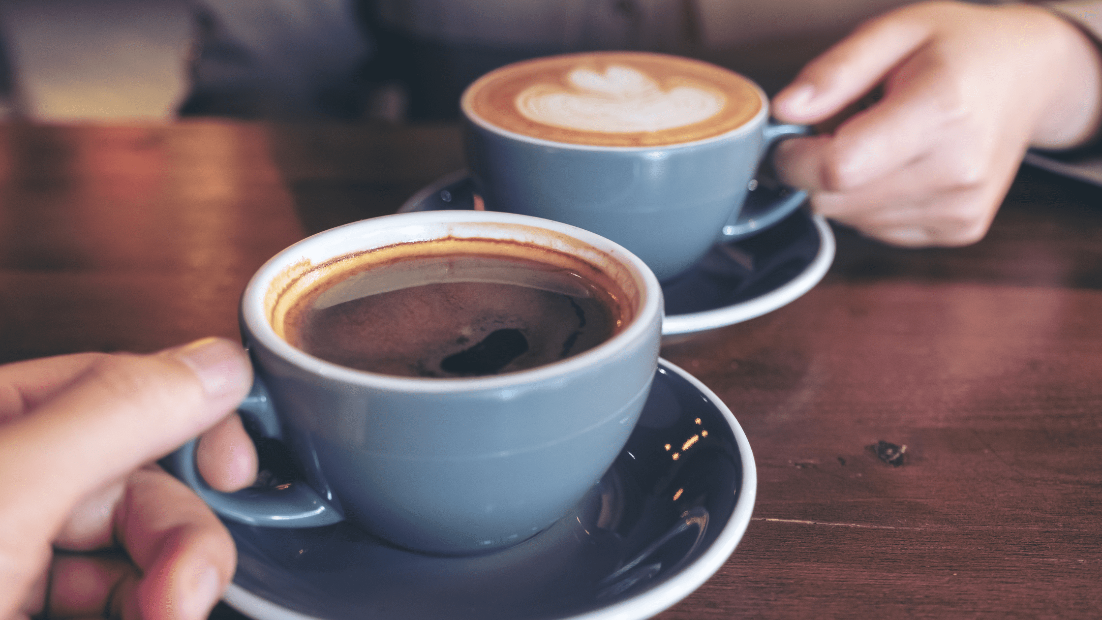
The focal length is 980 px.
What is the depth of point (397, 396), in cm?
19.2
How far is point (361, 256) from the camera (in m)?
0.249
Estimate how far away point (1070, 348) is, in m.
0.310
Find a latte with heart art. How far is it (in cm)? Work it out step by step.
Location: (614, 98)
Edges: (464, 98), (761, 101)
Span in the image = √((761 - 464)² + (101 - 98)²) = 297 px
Physical span ≈ 10.6 cm
Distance from the camera = focal length · physical span / span in the image = 980 · 10.6 / 297 = 35.0 cm
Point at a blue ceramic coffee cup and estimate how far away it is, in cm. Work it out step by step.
Location: (439, 422)
Edges: (171, 459), (657, 360)
Span in the image = √((657 - 171)² + (459 - 360)²) = 496 px
Physical span ≈ 10.5 cm
Distance from the camera = focal length · physical span / span in the image = 980 · 10.5 / 496 = 20.7 cm
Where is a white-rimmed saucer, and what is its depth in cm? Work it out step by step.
Location: (719, 272)
Edges: (398, 210), (821, 279)
Span in the image = √((821 - 398)² + (279 - 210)²) = 429 px
Physical span ≈ 15.0 cm
Distance from the camera = focal length · physical span / span in the image = 980 · 15.0 / 429 = 34.3 cm
